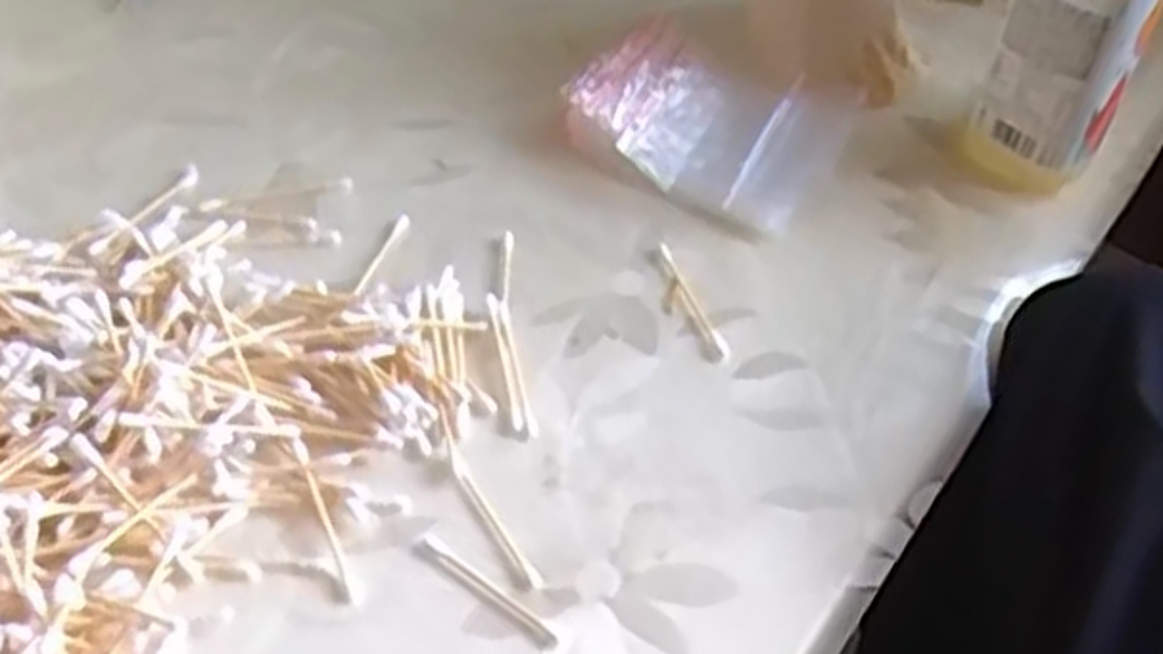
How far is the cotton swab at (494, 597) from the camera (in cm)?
48.7
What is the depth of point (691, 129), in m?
0.621
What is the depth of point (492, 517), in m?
0.506
